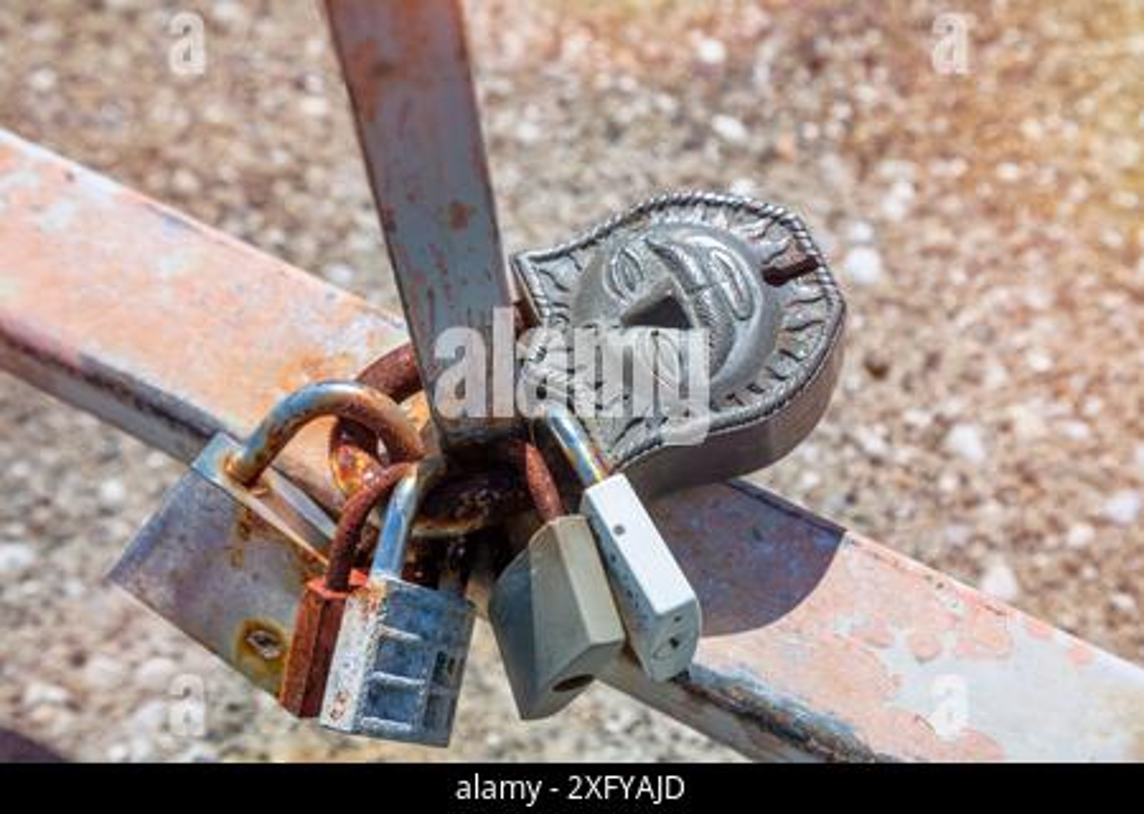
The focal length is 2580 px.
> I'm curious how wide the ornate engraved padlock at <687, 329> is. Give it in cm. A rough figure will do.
7
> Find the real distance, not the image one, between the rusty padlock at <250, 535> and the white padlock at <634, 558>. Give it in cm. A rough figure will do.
10
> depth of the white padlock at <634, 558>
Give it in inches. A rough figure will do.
20
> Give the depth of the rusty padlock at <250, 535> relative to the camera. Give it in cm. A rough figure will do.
56
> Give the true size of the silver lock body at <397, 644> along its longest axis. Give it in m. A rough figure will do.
0.05
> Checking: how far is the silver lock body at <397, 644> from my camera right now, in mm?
513
